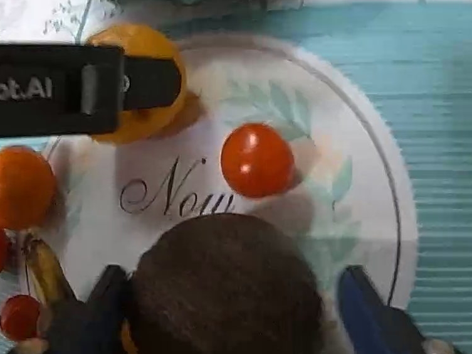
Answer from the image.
1. Printing this photo line by line beginning at the top, would the tomato seen at (256, 159) start printing earlier than the dark avocado?
yes
2. Should the photographer's focus distance for the dark avocado be set nearer or farther compared with that for the tomato seen at (256, 159)?
nearer
3. If the screen darkens row by row starting at the bottom, which of the dark avocado or the tomato seen at (256, 159) goes dark first?
the dark avocado
